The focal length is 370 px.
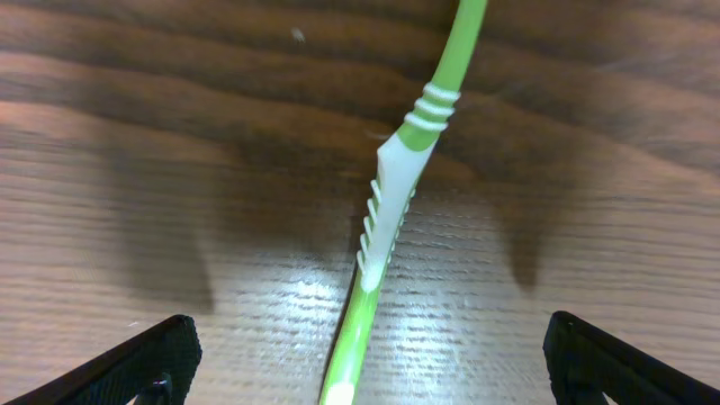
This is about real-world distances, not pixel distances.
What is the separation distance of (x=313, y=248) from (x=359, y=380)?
0.049 meters

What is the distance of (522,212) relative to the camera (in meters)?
0.098

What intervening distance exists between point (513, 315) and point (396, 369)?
4.0 cm

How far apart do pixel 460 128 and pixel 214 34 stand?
62 mm

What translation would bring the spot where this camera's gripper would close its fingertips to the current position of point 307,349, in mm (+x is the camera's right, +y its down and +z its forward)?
(-16, 11, 16)

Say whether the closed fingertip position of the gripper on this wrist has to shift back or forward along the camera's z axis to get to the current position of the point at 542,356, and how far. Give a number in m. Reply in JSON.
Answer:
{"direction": "forward", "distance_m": 0.019}

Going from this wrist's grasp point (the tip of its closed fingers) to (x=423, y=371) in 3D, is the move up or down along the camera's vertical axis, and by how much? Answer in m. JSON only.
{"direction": "down", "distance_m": 0.020}

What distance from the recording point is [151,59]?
0.273 feet

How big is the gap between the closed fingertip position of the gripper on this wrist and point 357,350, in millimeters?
9

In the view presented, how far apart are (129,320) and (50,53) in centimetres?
7.3

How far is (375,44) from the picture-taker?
0.274ft

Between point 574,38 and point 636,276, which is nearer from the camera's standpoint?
point 574,38

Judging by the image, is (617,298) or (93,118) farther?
(617,298)

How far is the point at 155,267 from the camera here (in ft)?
0.331

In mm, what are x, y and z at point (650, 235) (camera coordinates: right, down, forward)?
(81, 9, 101)

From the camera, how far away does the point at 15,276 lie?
0.331 ft

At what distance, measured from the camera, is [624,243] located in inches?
4.01

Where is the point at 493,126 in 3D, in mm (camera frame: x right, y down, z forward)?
(32, -19, 90)

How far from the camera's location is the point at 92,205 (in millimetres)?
95

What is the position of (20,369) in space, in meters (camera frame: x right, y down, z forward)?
(-0.105, 0.051, 0.111)

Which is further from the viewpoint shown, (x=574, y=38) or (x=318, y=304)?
(x=318, y=304)

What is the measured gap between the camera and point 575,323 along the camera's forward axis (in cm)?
8.4

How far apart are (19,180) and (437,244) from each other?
0.109 meters

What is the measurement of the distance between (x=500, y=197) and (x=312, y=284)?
57mm

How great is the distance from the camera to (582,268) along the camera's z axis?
104 millimetres
